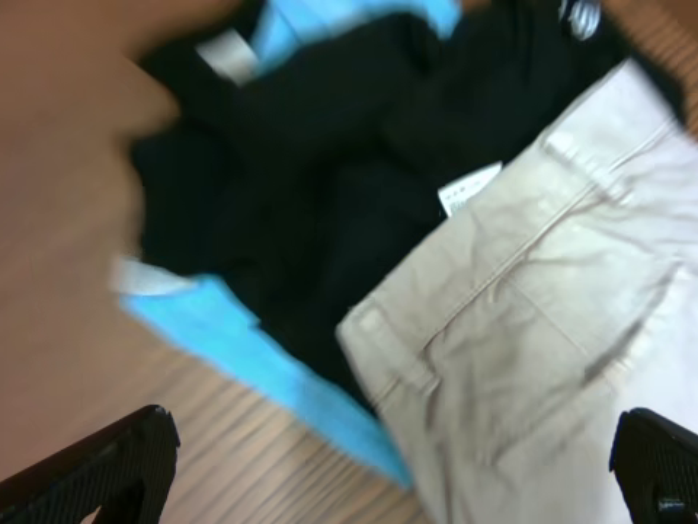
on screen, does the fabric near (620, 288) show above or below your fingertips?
above
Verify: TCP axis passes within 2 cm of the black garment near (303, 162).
no
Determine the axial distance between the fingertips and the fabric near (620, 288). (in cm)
13.4 cm
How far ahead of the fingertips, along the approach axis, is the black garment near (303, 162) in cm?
15.4 cm
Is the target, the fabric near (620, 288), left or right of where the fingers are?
right
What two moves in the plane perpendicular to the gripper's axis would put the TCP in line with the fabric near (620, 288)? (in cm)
right by 11.0 cm; down by 3.8 cm
